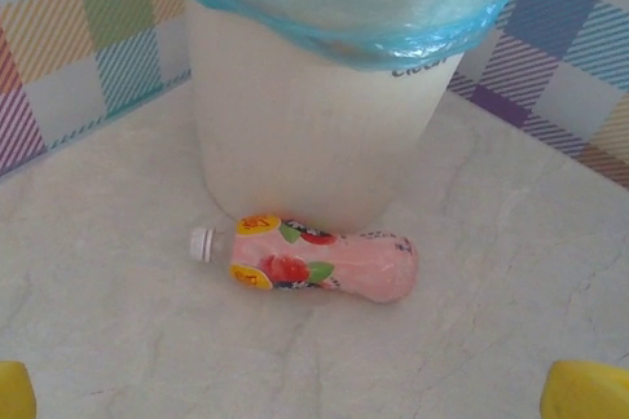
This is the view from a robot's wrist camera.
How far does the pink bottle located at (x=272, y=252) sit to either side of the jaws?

Left by 1.0 cm

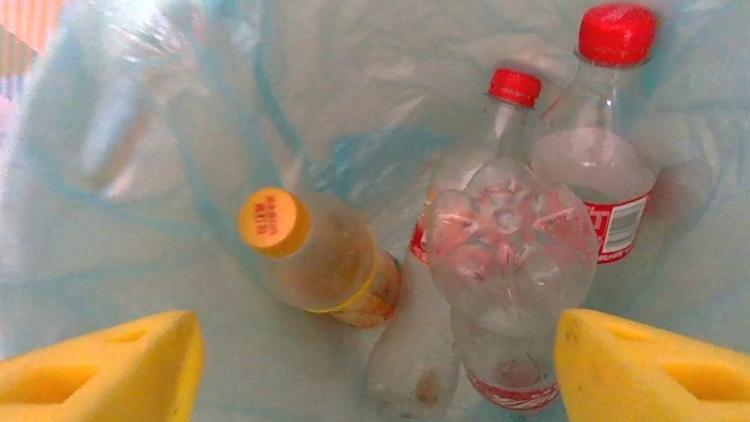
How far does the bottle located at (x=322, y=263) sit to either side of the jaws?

Left by 2.6 cm

